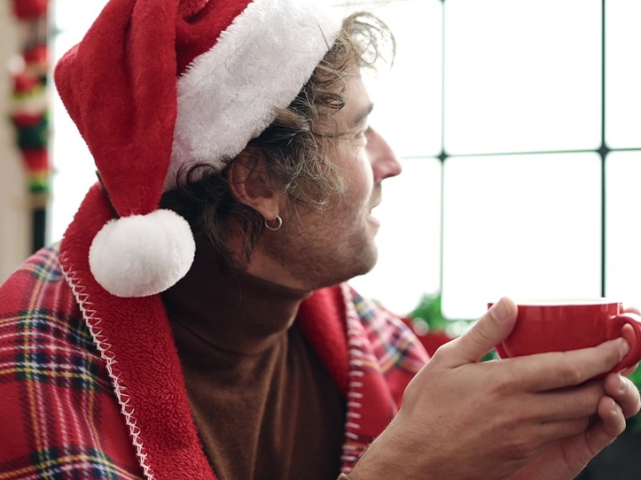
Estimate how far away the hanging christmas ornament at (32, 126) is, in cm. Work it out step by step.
Endpoints: (27, 77), (32, 192)
Physical span ≈ 31.0 cm
Apparent span = √((32 − 27)² + (192 − 77)²) = 115 px
Focal length ≈ 910 px
Depth = focal length × physical span ÷ apparent span = 910 × 31.0 ÷ 115 = 245.3 cm
